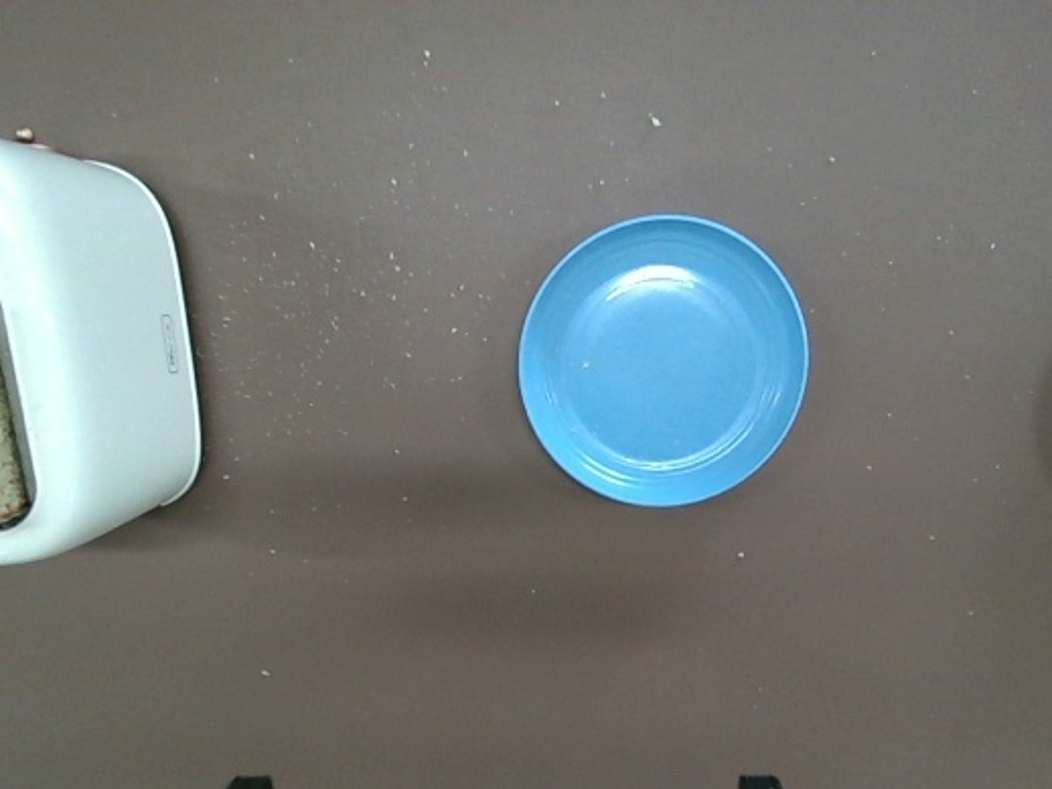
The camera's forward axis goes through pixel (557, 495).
Give the position of the white toaster in the camera frame (x right, y down, z forward), in cm.
(-25.7, -13.2, 40.7)
